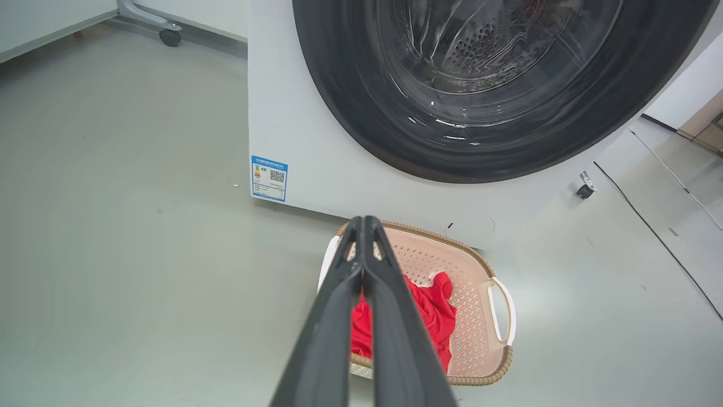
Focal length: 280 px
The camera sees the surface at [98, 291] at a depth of 408 mm.
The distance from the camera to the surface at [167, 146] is 642 mm.
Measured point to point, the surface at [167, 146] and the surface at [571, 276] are 1223 mm apart.
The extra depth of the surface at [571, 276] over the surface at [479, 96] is 427 mm.
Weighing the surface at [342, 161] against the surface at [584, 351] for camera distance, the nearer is the surface at [342, 161].
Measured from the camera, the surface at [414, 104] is 422 mm away.
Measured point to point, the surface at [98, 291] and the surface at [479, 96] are 683 mm apart.
